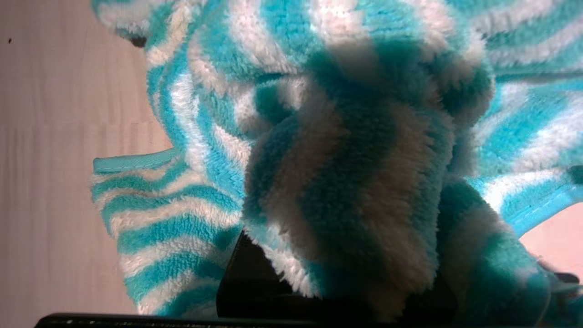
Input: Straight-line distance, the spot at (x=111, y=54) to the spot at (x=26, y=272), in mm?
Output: Straight line: 139 mm.
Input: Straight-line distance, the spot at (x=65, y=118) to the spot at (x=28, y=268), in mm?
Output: Straight line: 93 mm.
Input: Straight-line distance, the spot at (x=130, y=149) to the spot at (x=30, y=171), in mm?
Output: Straight line: 70 mm.
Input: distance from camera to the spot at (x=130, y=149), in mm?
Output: 151 mm.
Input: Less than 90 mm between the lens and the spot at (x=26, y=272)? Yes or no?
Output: No.
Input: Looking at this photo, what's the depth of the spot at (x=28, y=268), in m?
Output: 0.172 m or so.
